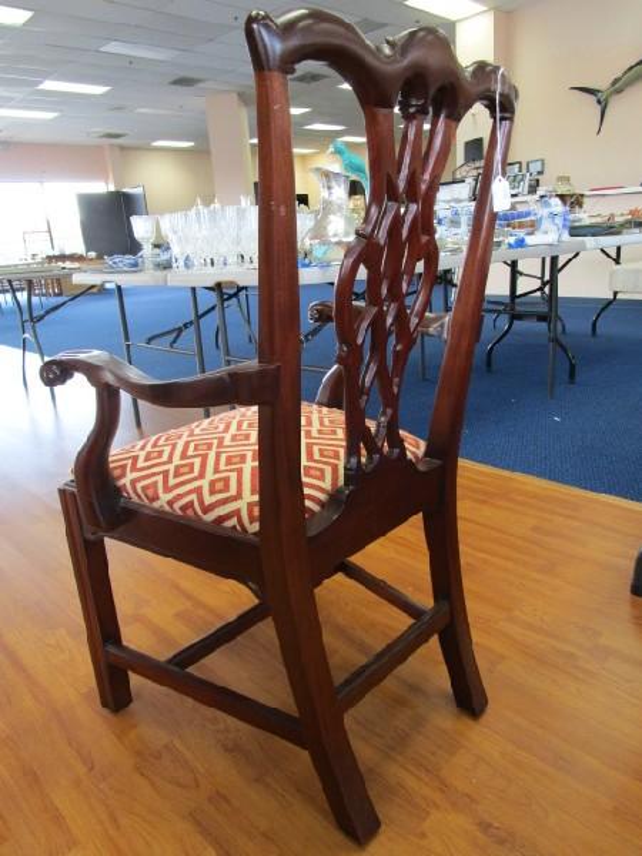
Q: Can you tell me whether the upholstered seat cushion or the chair back is the bigger object? Return JSON.
A: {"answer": "chair back"}
Q: So how far away from us is the upholstered seat cushion in this picture? Use meters. Roughly is fine. Return JSON.
A: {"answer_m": 1.24}
